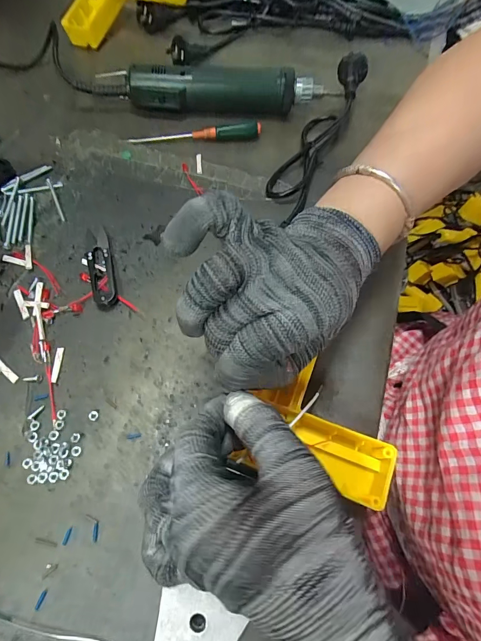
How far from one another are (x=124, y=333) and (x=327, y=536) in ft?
0.724

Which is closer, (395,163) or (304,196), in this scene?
(395,163)

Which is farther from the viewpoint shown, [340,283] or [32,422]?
[32,422]

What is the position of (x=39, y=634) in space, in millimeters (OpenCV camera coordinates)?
(-122, 191, 190)

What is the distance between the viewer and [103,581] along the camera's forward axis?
0.677ft

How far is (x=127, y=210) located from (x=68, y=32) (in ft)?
1.038

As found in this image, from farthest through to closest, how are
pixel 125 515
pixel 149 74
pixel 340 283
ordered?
1. pixel 149 74
2. pixel 125 515
3. pixel 340 283

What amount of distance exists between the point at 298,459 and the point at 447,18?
2.266ft

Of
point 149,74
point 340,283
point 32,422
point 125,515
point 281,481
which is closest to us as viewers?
point 281,481

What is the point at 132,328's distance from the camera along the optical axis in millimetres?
297

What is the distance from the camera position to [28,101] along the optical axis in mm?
425

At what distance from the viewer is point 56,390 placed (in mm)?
264

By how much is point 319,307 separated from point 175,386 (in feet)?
0.473

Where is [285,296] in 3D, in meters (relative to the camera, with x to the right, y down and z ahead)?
(0.022, -0.011, 0.178)

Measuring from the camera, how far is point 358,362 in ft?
0.974

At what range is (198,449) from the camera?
6.49 inches

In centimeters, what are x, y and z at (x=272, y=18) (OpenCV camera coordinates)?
(4.2, -42.2, 54.1)

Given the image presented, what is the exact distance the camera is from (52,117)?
16.57 inches

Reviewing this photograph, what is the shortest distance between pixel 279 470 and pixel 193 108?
0.426 m

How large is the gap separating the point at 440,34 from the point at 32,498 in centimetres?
75.6

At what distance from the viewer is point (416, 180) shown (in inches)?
10.21

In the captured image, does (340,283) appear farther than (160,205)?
No

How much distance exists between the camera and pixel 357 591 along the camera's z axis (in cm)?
13.2
